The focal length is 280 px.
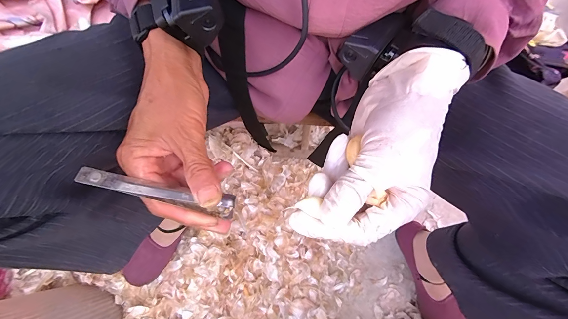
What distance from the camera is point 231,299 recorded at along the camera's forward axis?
1.833 feet

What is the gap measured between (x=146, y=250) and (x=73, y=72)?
0.41m

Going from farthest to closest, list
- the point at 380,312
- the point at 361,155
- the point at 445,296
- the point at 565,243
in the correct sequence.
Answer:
the point at 380,312
the point at 445,296
the point at 565,243
the point at 361,155

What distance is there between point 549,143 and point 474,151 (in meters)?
0.05

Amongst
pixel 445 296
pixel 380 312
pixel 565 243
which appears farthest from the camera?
pixel 380 312

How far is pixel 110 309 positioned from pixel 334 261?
461 mm

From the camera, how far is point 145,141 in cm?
20.6

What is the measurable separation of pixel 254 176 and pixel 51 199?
0.43 m

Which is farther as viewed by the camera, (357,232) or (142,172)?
(142,172)

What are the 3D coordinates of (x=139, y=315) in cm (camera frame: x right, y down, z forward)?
(-27.8, 30.0, 53.7)

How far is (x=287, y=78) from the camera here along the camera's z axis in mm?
288

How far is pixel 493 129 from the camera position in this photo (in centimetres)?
24.5

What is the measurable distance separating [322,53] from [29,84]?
23.7 centimetres

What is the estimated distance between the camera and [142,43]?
22.3 cm

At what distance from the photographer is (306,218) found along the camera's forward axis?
179mm

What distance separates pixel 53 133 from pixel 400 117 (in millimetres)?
238

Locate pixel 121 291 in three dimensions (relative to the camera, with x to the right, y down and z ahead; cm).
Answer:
(-32.9, 26.8, 56.5)

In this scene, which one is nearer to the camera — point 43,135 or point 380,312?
point 43,135

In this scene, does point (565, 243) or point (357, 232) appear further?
point (565, 243)

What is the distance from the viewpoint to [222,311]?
1.829 ft

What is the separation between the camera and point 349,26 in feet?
0.76

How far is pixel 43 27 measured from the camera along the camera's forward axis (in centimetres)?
55.8

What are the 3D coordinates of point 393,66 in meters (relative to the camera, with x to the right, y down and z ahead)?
(0.079, -0.067, 0.202)
